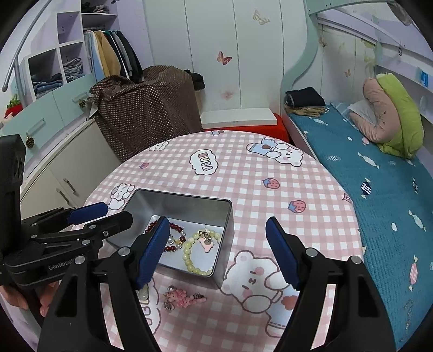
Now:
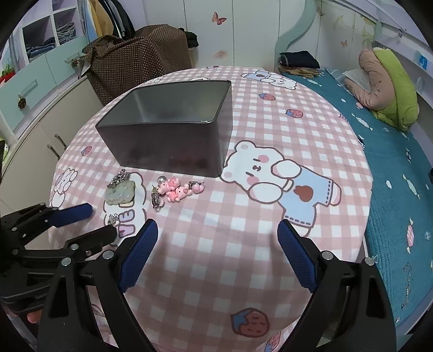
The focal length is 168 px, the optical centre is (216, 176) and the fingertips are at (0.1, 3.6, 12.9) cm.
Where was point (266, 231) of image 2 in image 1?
[253, 333]
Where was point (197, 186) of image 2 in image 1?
[200, 300]
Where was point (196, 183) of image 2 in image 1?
[200, 297]
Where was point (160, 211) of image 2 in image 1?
[171, 312]
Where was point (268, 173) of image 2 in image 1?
[262, 286]
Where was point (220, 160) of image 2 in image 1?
[221, 272]
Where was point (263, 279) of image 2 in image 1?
out of view
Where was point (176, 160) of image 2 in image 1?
[183, 272]
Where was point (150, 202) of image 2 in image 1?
[162, 303]
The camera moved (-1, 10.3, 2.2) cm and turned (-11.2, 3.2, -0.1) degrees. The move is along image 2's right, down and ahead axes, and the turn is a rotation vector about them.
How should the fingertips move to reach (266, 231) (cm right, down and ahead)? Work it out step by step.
Match in image 1: (253, 333)
Lens distortion: too large to triangulate
Depth ≈ 13.6 cm
Right of the camera ≈ 4.4 cm
Down from the camera ≈ 4.8 cm
From the fingertips = (right, down, depth) − fingertips = (4.4, 4.8, 13.6) − (0.1, 3.6, 12.9) = (4.3, 1.2, 0.7) cm
Would closing now pinch that exact spot? maybe
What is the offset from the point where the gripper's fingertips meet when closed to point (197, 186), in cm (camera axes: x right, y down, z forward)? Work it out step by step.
Match in image 1: (200, 300)
Lens distortion: too large to triangulate
Depth ≈ 16.0 cm
Right of the camera = (x − centre x) × depth ÷ focal length = (197 − 216) × 16.0 ÷ 168 = -1.8 cm
Down from the camera = (y − centre y) × depth ÷ focal length = (186 − 176) × 16.0 ÷ 168 = 1.0 cm
From the fingertips = (right, down, depth) − fingertips = (-1.8, 1.0, 16.0) − (0.1, 3.6, 12.9) = (-1.9, -2.6, 3.1) cm
Would closing now pinch that exact spot? no
